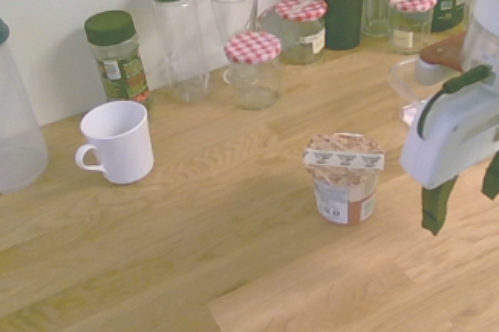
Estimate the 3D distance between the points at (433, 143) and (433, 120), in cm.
1.8
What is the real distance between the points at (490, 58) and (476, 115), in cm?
4.5
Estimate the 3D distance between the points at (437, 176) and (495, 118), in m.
0.071
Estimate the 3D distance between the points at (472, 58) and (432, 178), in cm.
10.0
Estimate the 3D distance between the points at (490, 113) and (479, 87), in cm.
2.4
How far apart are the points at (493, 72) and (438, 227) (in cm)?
17.8
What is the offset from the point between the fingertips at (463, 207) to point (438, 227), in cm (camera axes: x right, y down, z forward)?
-3.3, 1.5, -3.6
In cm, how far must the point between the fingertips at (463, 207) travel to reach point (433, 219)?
5.3
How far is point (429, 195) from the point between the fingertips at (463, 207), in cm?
7.1
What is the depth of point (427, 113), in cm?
45.6
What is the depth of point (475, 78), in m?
0.465
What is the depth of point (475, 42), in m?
0.470
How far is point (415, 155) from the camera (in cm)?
48.6
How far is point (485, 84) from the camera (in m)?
0.474
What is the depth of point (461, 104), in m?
0.463
